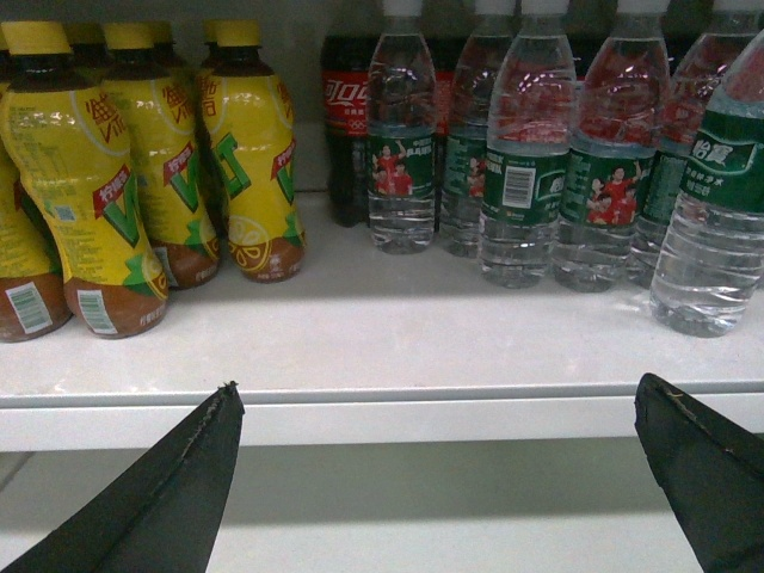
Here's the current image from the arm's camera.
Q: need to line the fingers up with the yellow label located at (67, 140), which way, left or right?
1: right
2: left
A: 2
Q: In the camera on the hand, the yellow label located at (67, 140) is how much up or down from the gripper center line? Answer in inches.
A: 0.3 inches up.
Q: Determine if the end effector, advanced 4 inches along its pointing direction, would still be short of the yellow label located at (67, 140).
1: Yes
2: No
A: 1
